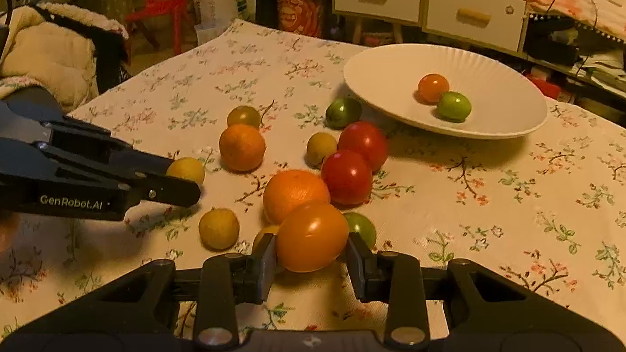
- Is the small orange-red tomato @ column 312, row 236 small enough across to fit a 6cm opening?
- Yes
- Which one is more distant from the lens: the small orange-red tomato @ column 312, row 236 or the wide white ribbed plate?
- The wide white ribbed plate
- What's the camera's distance to the green fruit @ column 453, row 105?
- 28cm
- i need the depth for the yellow-green fruit @ column 219, row 228
- 19cm
- How far apart, point to point, are the green fruit @ column 453, row 105 and the yellow-green fruit @ column 219, row 228?
- 23cm
